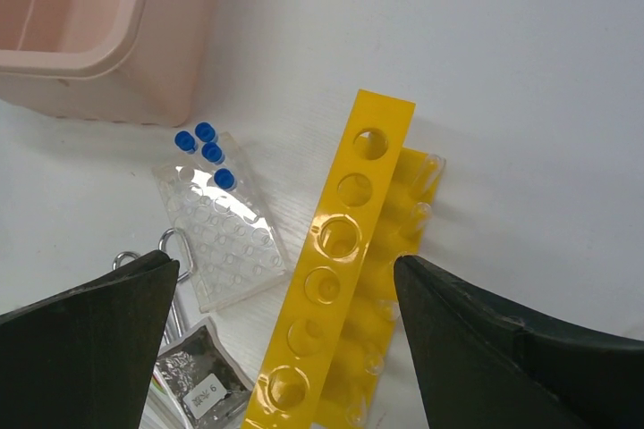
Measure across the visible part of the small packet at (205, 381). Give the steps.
Actual span: about 5.4 cm
Edge pixels: (175, 401), (235, 363)
Span in the image = sqrt((235 - 175)^2 + (401 - 363)^2) = 71 px
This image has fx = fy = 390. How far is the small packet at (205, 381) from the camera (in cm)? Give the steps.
Depth = focal length * actual span / span in the image = 390 * 5.4 / 71 = 29.7 cm
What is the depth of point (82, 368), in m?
0.08
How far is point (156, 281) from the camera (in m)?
0.13
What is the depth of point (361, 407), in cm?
28.3
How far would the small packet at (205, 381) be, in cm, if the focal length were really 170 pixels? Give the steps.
Depth = focal length * actual span / span in the image = 170 * 5.4 / 71 = 12.9 cm
